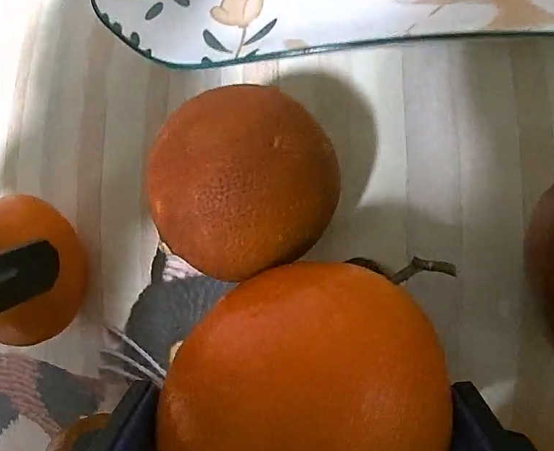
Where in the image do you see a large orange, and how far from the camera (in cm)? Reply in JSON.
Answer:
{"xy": [305, 423], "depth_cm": 7.5}

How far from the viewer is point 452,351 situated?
0.401 ft

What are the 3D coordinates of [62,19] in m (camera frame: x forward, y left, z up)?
(0.193, 0.109, 0.106)

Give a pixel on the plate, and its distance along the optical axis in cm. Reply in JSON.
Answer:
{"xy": [247, 16], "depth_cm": 14.2}

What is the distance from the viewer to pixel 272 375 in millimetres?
81

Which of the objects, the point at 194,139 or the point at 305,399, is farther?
the point at 194,139

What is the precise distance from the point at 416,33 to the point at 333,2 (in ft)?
0.099

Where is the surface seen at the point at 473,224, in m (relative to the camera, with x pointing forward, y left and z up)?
(0.122, -0.057, 0.001)

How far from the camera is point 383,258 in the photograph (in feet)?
0.432

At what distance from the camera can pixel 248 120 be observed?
0.338 feet

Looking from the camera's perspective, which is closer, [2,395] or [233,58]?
[233,58]

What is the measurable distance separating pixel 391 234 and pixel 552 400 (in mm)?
73

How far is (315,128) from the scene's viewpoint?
111 millimetres

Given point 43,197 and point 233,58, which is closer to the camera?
point 233,58

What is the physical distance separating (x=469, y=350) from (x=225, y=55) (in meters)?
0.115

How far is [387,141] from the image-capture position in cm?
13.3

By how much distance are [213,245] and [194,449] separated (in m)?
0.046

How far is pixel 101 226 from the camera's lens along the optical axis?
172 mm

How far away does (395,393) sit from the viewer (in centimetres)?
7.8
